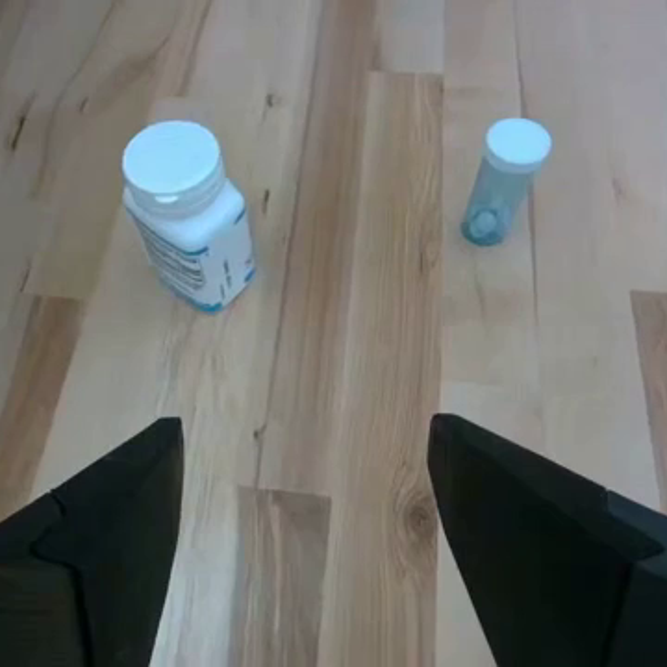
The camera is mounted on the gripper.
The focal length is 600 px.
In image terms, which way, left or right, should the gripper shift to go from the small pale-blue bottle seen at column 517, row 141 over to the white bottle seen at column 184, row 202? left
To drag the white bottle seen at column 184, row 202 away from the centre of the photo, which way should it be pulled, right or left? left
